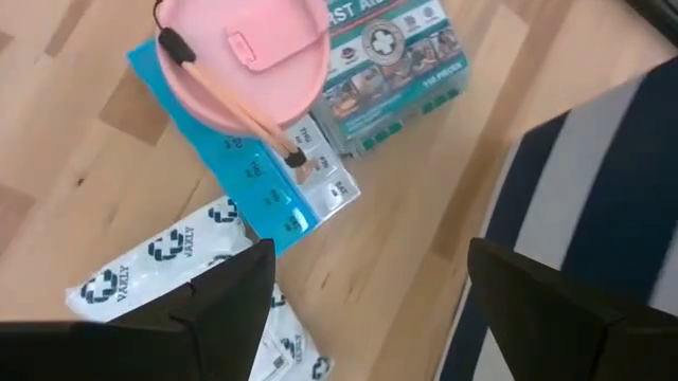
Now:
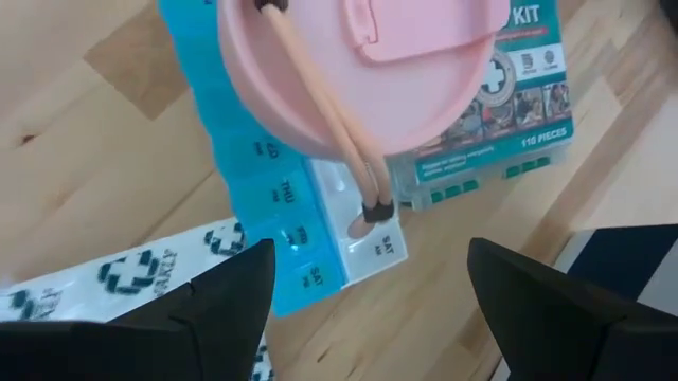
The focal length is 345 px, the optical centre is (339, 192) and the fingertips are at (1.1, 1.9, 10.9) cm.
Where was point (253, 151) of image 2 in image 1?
[225, 147]
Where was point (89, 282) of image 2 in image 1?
[144, 256]
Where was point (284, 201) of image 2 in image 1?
[255, 175]
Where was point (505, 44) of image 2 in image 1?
[387, 14]
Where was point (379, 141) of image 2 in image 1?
[273, 118]
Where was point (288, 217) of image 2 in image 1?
[261, 186]
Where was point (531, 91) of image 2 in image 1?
[420, 43]
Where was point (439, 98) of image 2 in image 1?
[306, 80]
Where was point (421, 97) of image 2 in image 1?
[295, 82]
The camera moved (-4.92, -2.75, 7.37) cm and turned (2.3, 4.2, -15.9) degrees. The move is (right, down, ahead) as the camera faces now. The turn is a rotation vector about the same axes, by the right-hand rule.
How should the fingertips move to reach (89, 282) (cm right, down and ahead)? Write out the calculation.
Match in image 1: (144, 256)
Lens distortion: small
Without the rotation = (144, 256) rotated by (-2.3, -4.2, 15.9) degrees = (95, 211)
Disparity in y = 211 - 282 = -71 px
Pixels from centre = 211 - 192 = 19 px
Depth = (focal length * move down - pixels from centre * move ahead) / disparity = (345 * (-2.75) - 19 * 7.37) / (-71) = (-948.75 - 140.03) / (-71) = -1088.78 / (-71) = 15.3 cm
Right of the camera: about -11.2 cm
Down from the camera: about 4.1 cm
From the fingertips = (right, down, depth) - fingertips = (-11.2, 4.1, 15.3) - (1.1, 1.9, 10.9) = (-12.3, 2.2, 4.4) cm
Would the fingertips close on that exact spot? no
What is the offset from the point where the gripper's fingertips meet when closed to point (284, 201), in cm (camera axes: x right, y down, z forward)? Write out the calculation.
Match in image 1: (255, 175)
Lens distortion: small
Without the rotation = (255, 175) rotated by (-2.3, -4.2, 15.9) degrees = (234, 162)
Disparity in x = 234 - 284 = -50 px
Pixels from centre = 234 - 339 = -105 px
Depth = (focal length * move right - pixels from centre * move ahead) / disparity = (345 * (-4.92) - (-105) * 7.37) / (-50) = (-1697.4 - (-773.85)) / (-50) = -923.55 / (-50) = 18.5 cm
Right of the camera = (x - centre x) * depth / focal length = (284 - 339) * 18.5 / 345 = -2.9 cm
Down from the camera = (y - centre y) * depth / focal length = (201 - 192) * 18.5 / 345 = 0.5 cm
From the fingertips = (right, down, depth) - fingertips = (-2.9, 0.5, 18.5) - (1.1, 1.9, 10.9) = (-4.0, -1.4, 7.6) cm
Would the fingertips close on that exact spot? no
